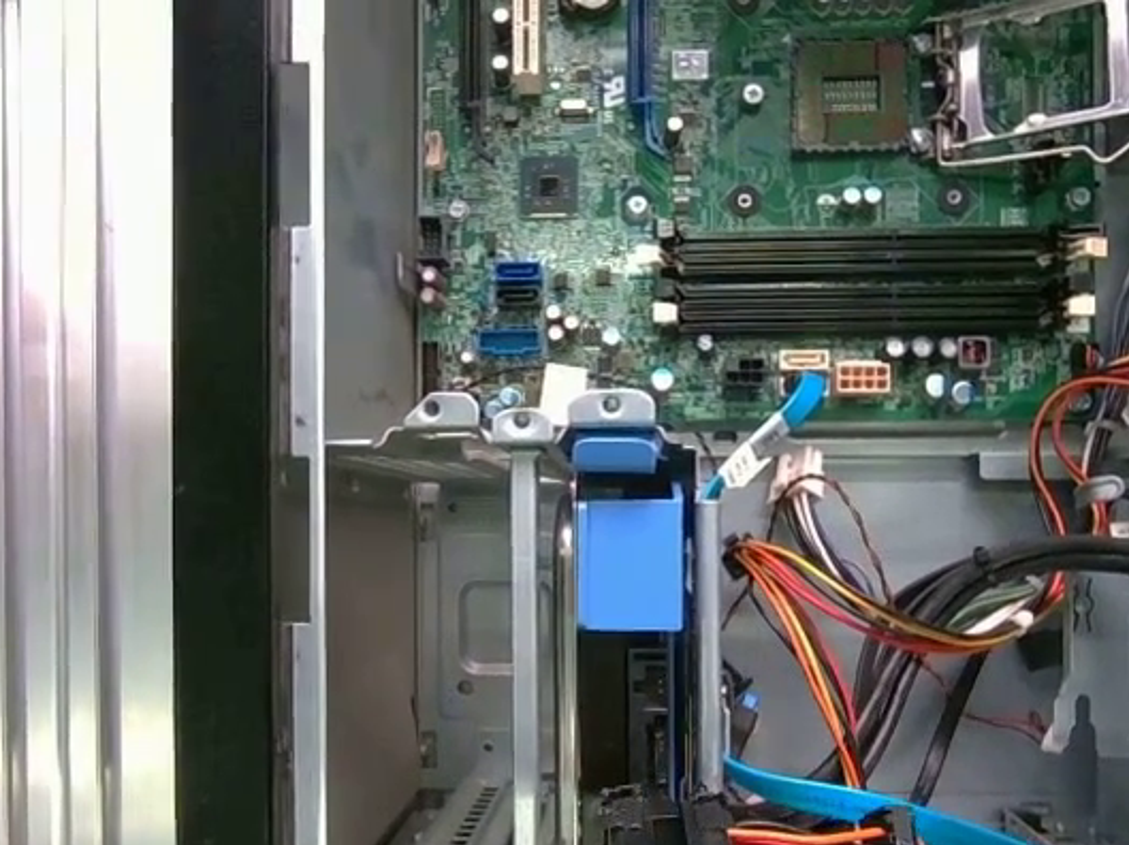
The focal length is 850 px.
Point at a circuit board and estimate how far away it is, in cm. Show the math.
Location: (564, 171)
Opposite edges: (421, 214), (1095, 214)
Size in pixels = 1095 - 421 = 674 px
Actual size ~ 24.4 cm
Depth = focal length * actual size / size in pixels = 850 * 24.4 / 674 = 30.8 cm
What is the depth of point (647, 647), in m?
0.173
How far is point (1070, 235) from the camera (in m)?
0.285
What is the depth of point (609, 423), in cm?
16.7
